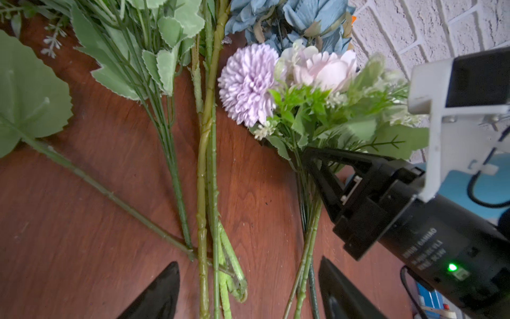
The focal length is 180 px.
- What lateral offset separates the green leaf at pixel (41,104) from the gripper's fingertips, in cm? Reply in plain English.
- The lateral shift required before the jaws line up with the green leaf at pixel (41,104) is 13.0 cm to the left.
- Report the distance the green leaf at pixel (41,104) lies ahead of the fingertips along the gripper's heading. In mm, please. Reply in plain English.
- Only counting the approach direction, the green leaf at pixel (41,104) is forward of the fingertip plane by 57 mm.
